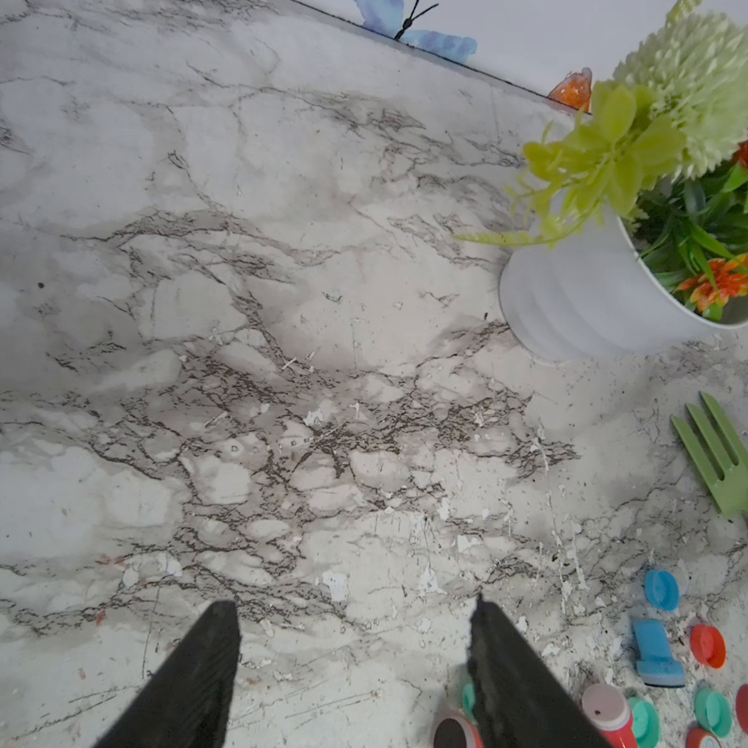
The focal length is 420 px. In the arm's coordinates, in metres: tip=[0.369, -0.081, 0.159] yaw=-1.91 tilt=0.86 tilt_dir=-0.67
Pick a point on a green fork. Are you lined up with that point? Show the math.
Green fork: pixel (727, 468)
Going straight down, the gripper lands at: (252, 568)
Gap right in the image: about 0.403 m
Gap up in the image: about 0.065 m
Image right, in the arm's axes = (cos(yaw), sin(yaw)) = (cos(-1.91), sin(-1.91)) = (-0.333, -0.943)
Image up, in the arm's axes = (-sin(yaw), cos(yaw)) = (0.943, -0.333)
Move = gap right * image right + gap up * image up = 0.403 * (-0.333, -0.943) + 0.065 * (0.943, -0.333) = (-0.073, -0.402) m
Target = tip + move = (0.369, -0.081) + (-0.073, -0.402) = (0.296, -0.483) m
Distance to move = sqrt((-0.073)^2 + (-0.402)^2) = 0.409 m
Lined up (within 0.02 m)? 0.409 >= 0.02, so no
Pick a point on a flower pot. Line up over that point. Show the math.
Flower pot: pixel (584, 301)
Going straight down, the gripper lands at: (252, 568)
Gap right in the image: about 0.174 m
Gap up in the image: about 0.139 m
Image right, in the arm's axes = (cos(yaw), sin(yaw)) = (cos(-1.91), sin(-1.91)) = (-0.333, -0.943)
Image up, in the arm's axes = (-sin(yaw), cos(yaw)) = (0.943, -0.333)
Move = gap right * image right + gap up * image up = 0.174 * (-0.333, -0.943) + 0.139 * (0.943, -0.333) = (0.073, -0.210) m
Target = tip + move = (0.369, -0.081) + (0.073, -0.210) = (0.442, -0.291) m
Distance to move = sqrt(0.073^2 + (-0.210)^2) = 0.222 m
Lined up before moving (within 0.02 m)? 0.222 >= 0.02, so no
